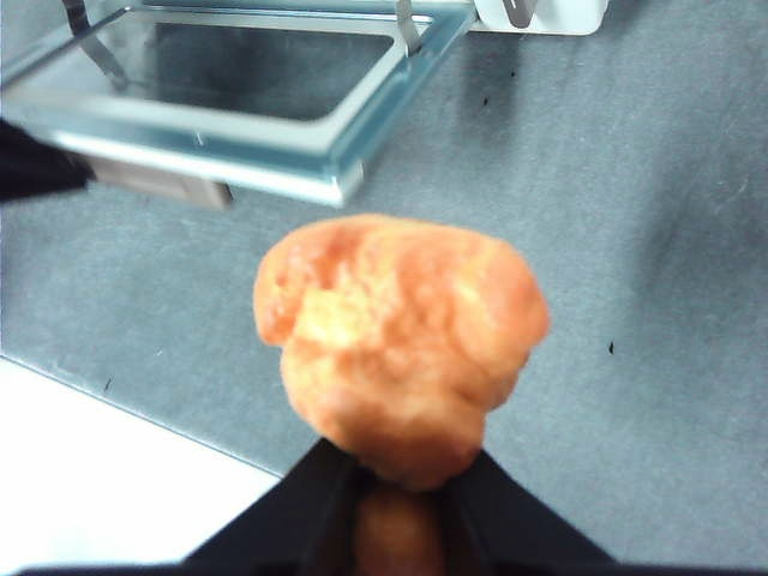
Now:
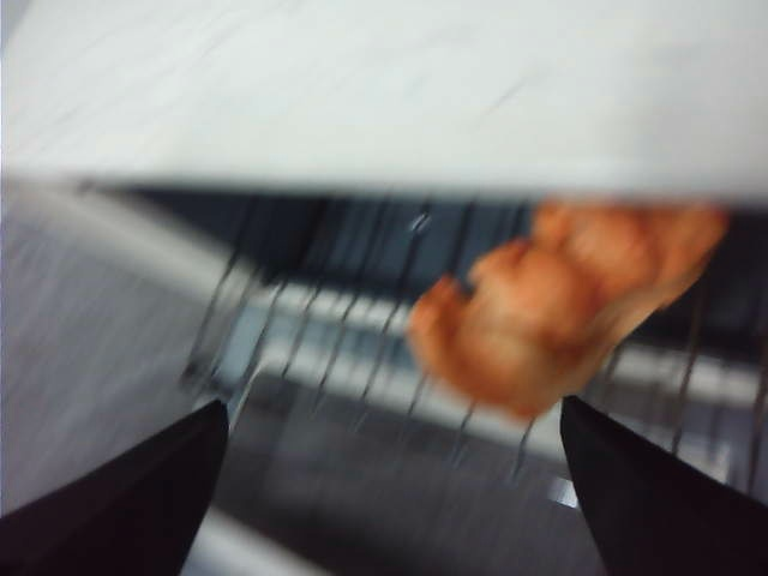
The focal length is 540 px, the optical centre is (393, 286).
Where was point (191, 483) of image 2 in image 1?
on the gripper
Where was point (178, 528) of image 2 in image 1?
on the gripper
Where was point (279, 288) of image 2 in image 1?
out of view
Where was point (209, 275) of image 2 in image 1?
out of view
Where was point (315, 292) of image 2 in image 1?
out of view
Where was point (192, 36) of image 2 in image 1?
out of view
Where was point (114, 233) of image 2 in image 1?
out of view
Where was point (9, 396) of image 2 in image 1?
out of view
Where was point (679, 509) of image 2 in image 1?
on the gripper
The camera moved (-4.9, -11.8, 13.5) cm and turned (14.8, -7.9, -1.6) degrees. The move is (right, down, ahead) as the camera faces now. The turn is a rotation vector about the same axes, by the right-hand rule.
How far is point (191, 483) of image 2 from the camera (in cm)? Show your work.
Match in image 1: it moves with the camera, so can't triangulate
Depth by eye ~ 10.4 cm
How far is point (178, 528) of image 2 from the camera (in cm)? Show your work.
Match in image 1: it moves with the camera, so can't triangulate
Depth by eye ~ 10.0 cm
